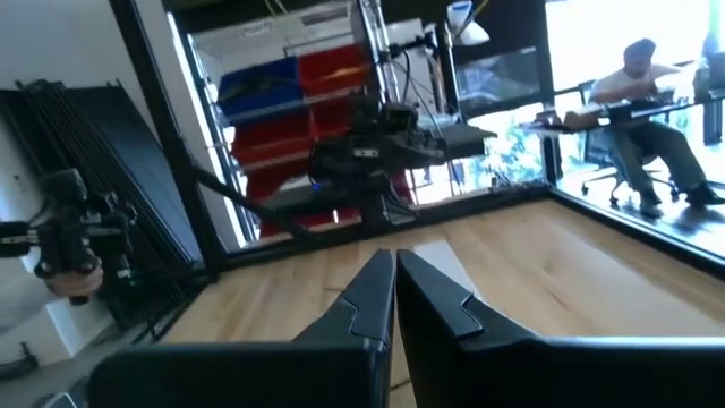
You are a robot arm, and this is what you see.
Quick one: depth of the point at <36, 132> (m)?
Around 2.378 m
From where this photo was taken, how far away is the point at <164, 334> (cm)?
Around 56.7 cm
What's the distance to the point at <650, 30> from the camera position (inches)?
Around 99.9 in
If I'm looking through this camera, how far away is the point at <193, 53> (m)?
Around 2.818 m
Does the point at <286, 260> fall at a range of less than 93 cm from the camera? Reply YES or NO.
YES
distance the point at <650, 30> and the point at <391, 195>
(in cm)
Around 288.0 cm
